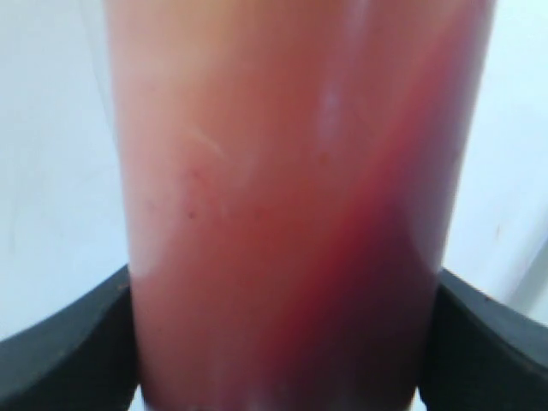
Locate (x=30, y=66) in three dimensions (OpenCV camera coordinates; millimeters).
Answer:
(-171, -85, 301)

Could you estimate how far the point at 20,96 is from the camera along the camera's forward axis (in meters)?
0.29

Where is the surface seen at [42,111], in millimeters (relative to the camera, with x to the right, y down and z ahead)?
(-163, -53, 301)

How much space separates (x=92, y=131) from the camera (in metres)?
0.32

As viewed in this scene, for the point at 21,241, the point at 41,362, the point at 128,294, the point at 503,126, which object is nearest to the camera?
the point at 41,362

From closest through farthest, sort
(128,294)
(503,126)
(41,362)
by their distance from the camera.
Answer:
(41,362) → (128,294) → (503,126)

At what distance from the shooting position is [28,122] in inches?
11.63

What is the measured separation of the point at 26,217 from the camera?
287 mm

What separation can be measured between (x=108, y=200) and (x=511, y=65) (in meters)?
0.27

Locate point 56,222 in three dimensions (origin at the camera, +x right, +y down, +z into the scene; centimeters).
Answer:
(-15.1, 2.5, 29.6)

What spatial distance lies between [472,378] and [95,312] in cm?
7.5

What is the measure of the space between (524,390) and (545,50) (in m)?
0.15

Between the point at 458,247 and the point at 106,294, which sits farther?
the point at 458,247

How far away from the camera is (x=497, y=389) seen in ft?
0.25

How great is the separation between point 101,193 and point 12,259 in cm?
7.1

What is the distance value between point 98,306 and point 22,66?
0.28 meters

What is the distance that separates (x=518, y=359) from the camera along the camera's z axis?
0.07m

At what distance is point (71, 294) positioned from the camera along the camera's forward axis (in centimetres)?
29.4

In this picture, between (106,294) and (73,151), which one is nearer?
(106,294)

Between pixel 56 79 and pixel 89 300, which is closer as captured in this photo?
pixel 89 300

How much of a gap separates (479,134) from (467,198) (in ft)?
0.10

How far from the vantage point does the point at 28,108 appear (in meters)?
0.30

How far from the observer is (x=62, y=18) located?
318 mm
